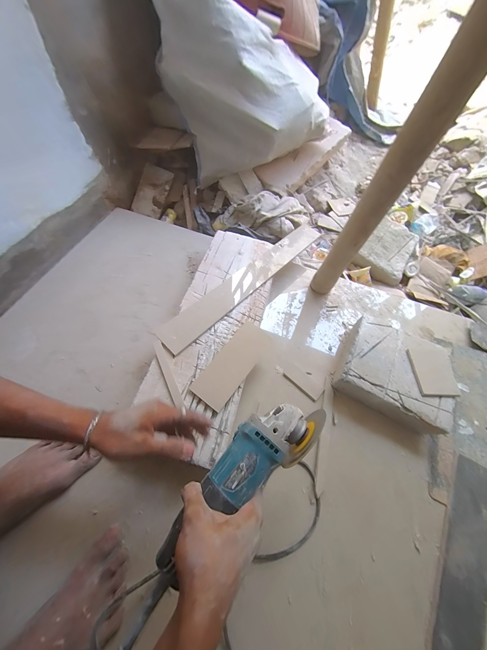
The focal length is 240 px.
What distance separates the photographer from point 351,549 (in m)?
0.437

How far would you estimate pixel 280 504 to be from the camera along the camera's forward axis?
46.4 centimetres

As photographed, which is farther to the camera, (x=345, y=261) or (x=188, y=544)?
(x=345, y=261)

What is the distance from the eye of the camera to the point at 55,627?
0.337 meters

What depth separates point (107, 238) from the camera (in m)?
0.789

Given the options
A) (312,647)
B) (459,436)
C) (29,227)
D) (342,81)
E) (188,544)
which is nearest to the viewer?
(188,544)

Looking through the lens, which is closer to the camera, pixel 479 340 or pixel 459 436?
pixel 459 436

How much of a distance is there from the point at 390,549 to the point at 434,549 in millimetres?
77

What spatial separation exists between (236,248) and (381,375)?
0.495 m

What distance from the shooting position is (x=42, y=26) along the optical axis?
521 millimetres

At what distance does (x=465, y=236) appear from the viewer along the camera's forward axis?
33.24 inches

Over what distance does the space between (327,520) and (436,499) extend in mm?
224

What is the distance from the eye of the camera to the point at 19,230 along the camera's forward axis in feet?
1.962

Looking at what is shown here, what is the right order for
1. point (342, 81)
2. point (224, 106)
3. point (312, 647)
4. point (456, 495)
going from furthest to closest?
point (342, 81) → point (224, 106) → point (456, 495) → point (312, 647)

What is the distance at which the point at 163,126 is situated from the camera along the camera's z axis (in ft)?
2.712

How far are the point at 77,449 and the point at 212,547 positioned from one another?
384mm

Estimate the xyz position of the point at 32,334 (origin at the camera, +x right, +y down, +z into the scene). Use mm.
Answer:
(-534, 24, 601)

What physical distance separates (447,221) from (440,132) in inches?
30.15

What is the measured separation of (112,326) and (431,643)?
0.852m

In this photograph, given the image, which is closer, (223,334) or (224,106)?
(223,334)

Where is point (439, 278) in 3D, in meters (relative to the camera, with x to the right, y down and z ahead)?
(0.651, -0.154, 0.791)

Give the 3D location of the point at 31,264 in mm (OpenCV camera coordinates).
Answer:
(-578, -164, 649)

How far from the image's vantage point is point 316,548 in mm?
434
